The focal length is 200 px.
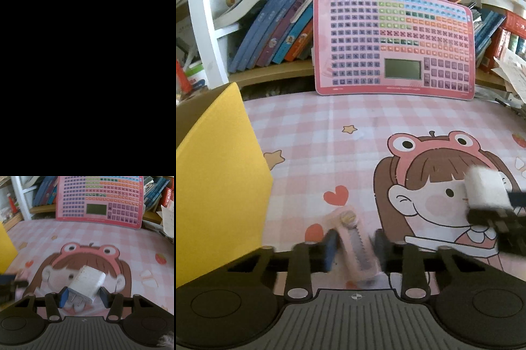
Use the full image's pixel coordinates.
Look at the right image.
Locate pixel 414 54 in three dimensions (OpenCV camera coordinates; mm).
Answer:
(114, -223, 308)

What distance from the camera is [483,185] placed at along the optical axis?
16.2cm

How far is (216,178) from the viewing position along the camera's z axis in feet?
0.354

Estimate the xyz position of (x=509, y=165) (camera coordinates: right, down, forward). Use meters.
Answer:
(0.225, -0.017, 0.220)

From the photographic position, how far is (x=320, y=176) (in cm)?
21.4

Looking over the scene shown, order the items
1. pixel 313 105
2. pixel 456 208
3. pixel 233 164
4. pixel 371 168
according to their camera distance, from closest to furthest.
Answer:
pixel 233 164
pixel 456 208
pixel 371 168
pixel 313 105

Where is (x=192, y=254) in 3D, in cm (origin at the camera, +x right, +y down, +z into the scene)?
(-8.3, 3.9, 7.3)

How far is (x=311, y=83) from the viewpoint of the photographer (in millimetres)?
384

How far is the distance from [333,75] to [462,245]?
323 mm

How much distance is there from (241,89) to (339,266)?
0.451 meters

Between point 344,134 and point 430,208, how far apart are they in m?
0.145

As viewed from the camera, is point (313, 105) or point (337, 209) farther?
point (313, 105)

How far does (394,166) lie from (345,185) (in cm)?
6.0

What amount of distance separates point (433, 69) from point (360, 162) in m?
0.253

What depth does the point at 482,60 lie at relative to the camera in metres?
0.378

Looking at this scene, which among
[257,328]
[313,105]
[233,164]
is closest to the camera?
[257,328]

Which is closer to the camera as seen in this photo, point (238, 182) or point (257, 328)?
point (257, 328)

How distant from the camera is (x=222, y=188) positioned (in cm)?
11.4

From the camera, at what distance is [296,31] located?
33.6cm

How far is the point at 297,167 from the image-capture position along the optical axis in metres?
0.224

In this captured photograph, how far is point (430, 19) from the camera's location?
274 millimetres

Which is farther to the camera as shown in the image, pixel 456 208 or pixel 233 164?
pixel 456 208

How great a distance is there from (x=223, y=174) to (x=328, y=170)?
0.394 feet
